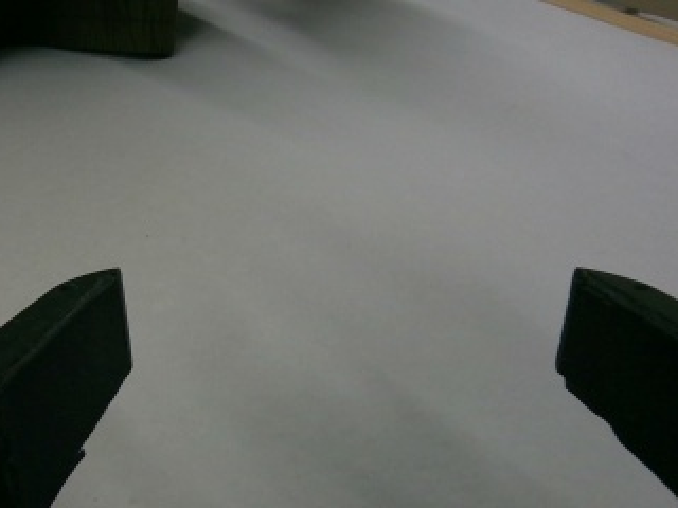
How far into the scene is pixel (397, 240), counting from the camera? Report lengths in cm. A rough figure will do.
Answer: Approx. 17 cm.
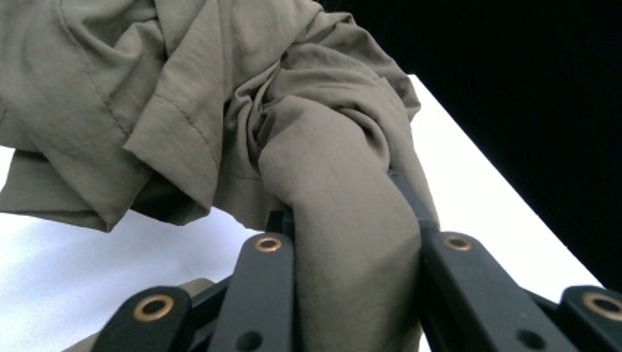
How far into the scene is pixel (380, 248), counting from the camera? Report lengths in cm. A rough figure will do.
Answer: Approx. 8 cm.
